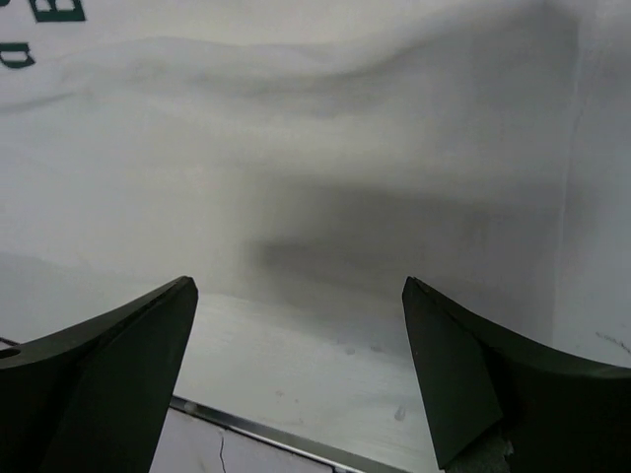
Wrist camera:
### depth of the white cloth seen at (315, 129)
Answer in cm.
14.8 cm.

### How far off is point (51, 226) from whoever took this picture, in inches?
9.2 in.

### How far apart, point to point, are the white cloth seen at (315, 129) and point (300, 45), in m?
0.029 m.

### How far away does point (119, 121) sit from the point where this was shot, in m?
0.176 m.

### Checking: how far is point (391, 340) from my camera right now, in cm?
19.1 cm.

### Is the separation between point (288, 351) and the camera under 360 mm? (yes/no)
Yes.

